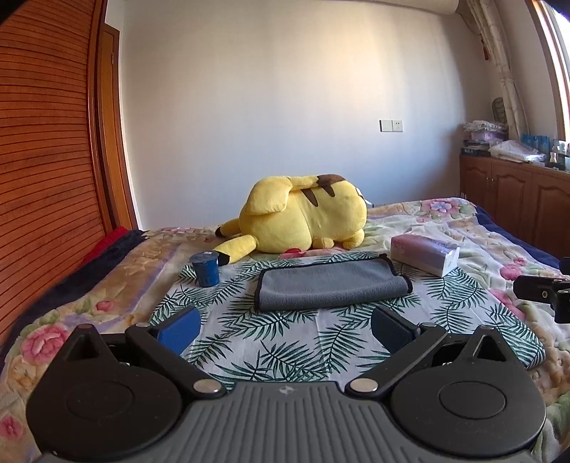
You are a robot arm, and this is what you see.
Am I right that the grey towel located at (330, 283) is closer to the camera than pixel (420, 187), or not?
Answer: yes
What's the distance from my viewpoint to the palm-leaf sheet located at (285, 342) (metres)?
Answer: The depth is 0.383 m.
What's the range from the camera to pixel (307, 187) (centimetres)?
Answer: Close to 77.5 cm.
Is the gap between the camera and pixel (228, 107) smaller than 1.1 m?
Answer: no
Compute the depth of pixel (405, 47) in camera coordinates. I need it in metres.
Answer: Maybe 1.371 m.
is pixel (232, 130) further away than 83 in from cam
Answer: no
